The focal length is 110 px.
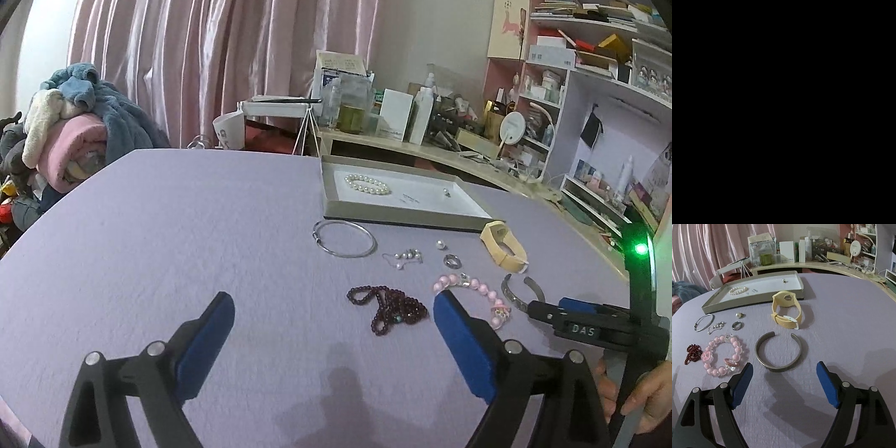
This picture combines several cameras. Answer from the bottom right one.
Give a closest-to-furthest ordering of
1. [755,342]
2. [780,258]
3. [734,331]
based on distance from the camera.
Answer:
[755,342], [734,331], [780,258]

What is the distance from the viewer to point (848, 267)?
61.9 cm

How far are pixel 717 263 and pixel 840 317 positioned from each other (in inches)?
48.66

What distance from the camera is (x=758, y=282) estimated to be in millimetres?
358

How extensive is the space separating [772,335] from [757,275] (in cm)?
31.1

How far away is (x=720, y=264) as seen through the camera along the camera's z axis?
2.570 feet

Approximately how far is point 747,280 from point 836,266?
659 millimetres

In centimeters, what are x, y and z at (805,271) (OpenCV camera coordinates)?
(15.7, -47.3, 67.3)

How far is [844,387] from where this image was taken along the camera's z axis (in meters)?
0.07

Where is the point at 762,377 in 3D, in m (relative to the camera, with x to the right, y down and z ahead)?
(-0.027, 0.053, 0.128)

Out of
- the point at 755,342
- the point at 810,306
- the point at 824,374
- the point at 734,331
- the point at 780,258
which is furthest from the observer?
the point at 780,258

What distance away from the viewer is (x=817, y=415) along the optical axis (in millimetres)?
89

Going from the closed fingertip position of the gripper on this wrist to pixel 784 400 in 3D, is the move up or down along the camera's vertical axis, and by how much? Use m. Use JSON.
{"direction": "down", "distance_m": 0.038}

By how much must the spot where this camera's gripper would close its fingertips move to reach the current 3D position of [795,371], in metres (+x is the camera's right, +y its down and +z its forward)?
(0.012, 0.009, 0.001)

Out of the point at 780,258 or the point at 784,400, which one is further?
the point at 780,258

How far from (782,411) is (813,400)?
3.8 centimetres

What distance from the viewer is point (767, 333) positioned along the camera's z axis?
168 millimetres

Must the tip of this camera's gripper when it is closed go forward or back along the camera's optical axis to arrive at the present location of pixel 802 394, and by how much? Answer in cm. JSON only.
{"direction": "back", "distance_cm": 2.0}

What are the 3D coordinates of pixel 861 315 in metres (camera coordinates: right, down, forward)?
(0.176, -0.047, 0.191)

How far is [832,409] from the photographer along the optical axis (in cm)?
9.1

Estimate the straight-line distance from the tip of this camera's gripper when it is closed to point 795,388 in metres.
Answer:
0.03

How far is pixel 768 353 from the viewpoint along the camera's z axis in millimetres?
152

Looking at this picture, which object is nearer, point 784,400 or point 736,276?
point 784,400

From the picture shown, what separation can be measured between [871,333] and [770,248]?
846mm

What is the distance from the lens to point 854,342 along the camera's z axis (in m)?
0.15

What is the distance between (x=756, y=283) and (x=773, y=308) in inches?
8.98

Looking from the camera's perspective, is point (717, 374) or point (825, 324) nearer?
point (717, 374)
